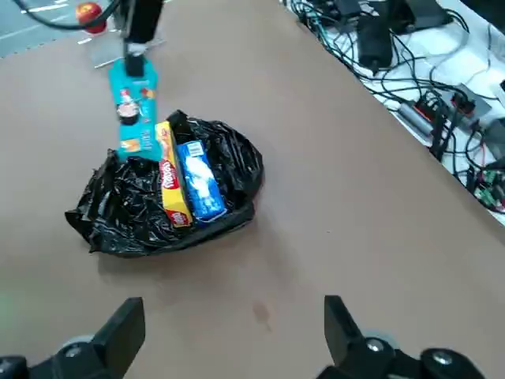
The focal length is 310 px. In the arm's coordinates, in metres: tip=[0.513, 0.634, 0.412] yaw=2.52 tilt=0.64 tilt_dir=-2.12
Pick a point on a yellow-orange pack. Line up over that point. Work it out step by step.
Yellow-orange pack: pixel (172, 189)
Spot straight below the gripper: (265, 345)
Gap right in the image ~ -0.159 m
Gap up in the image ~ 0.254 m
Image right, in the arm's axes = (cos(yaw), sin(yaw)) = (cos(2.52), sin(2.52)) = (-0.813, 0.582)
Image up, in the arm's axes = (-sin(yaw), cos(yaw)) = (-0.582, -0.813)
Move = gap right * image right + gap up * image up = -0.159 * (-0.813, 0.582) + 0.254 * (-0.582, -0.813) = (-0.019, -0.299) m
New position = tip + move = (0.513, 0.634) + (-0.019, -0.299) = (0.494, 0.335) m
Length of the move = sqrt((-0.019)**2 + (-0.299)**2) = 0.300 m
Lined up to begin with (within 0.02 m)? 0.300 >= 0.02, so no
